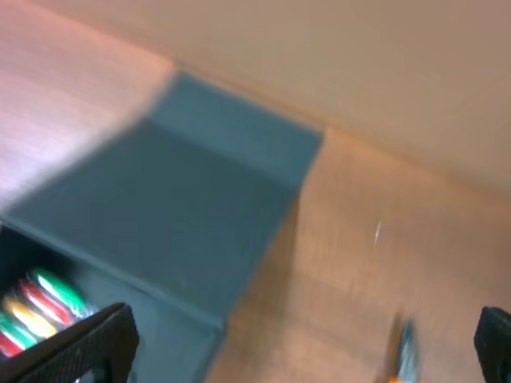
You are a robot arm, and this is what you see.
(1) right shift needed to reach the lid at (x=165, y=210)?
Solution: nope
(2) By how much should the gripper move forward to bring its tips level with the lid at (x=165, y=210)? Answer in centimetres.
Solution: Roughly 21.7 cm ahead of the tips.
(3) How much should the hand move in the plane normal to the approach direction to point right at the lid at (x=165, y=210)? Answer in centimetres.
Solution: Shift 13.4 cm left and 7.8 cm down.
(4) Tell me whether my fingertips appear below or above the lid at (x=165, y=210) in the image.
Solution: The fingertips appear below the lid at (x=165, y=210) in the image.
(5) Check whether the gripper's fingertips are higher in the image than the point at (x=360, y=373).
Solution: Yep.
